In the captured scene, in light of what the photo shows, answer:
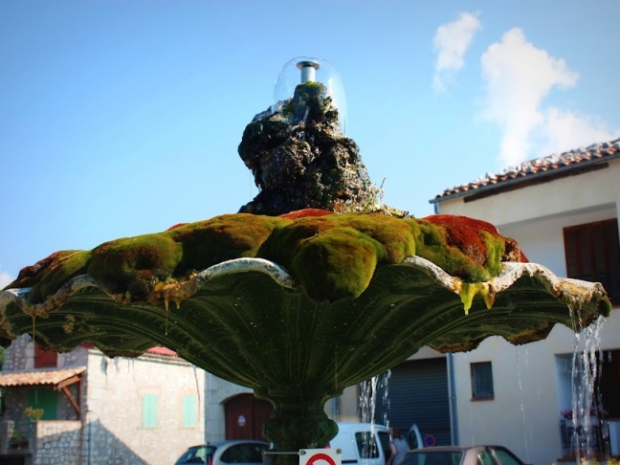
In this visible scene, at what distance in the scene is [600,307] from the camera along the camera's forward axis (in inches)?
299

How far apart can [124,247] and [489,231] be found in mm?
3031

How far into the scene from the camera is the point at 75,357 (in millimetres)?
28918

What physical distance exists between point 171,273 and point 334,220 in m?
1.27

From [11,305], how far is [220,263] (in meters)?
2.39

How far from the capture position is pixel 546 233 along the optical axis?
19.9m

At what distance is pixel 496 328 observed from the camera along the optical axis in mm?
8739

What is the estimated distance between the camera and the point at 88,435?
27.8m

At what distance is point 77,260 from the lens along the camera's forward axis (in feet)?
20.6

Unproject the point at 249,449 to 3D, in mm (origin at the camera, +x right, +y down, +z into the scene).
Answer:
(-1453, 5182, 18826)

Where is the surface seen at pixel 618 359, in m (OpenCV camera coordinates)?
(7.16, 2.94, 18.39)

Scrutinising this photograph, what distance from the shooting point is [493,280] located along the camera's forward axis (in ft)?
20.6

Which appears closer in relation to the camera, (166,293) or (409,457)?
(166,293)

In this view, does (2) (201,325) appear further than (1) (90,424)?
No

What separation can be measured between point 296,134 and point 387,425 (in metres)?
14.9

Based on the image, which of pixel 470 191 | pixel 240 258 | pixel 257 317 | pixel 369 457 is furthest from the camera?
pixel 470 191

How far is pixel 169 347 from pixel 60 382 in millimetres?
21523

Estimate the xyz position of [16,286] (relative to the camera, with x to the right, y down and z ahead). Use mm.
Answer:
(-2587, 477, 6919)

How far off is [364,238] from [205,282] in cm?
119

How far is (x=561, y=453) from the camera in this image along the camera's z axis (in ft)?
58.1

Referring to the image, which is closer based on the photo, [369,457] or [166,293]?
[166,293]

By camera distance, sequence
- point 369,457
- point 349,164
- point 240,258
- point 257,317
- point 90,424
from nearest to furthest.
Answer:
point 240,258, point 257,317, point 349,164, point 369,457, point 90,424

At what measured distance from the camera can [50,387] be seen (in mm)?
28937
